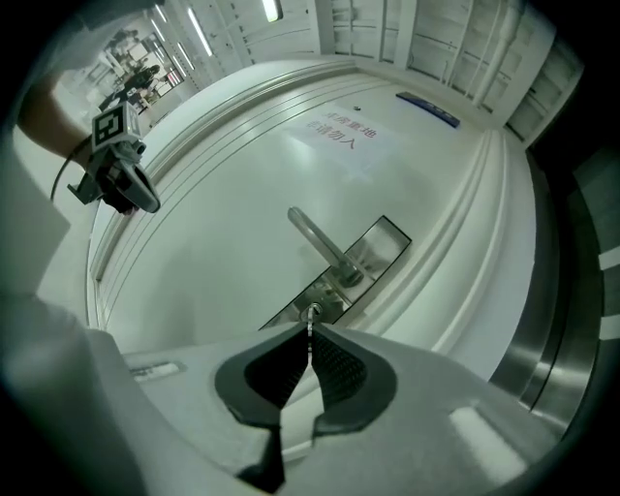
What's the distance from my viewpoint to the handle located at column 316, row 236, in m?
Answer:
In this image, the depth of the handle located at column 316, row 236 is roughly 0.183 m.
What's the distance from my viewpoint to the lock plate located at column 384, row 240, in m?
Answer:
In this image, the depth of the lock plate located at column 384, row 240 is roughly 0.230 m.
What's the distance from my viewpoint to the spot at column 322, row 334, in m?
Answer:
In this image, the depth of the spot at column 322, row 334 is roughly 0.089 m.
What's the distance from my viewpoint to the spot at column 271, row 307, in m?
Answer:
In this image, the depth of the spot at column 271, row 307 is roughly 0.227 m.
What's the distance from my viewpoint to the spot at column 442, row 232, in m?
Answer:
In this image, the depth of the spot at column 442, row 232 is roughly 0.197 m.
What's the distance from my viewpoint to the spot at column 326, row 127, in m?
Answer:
In this image, the depth of the spot at column 326, row 127 is roughly 0.341 m.
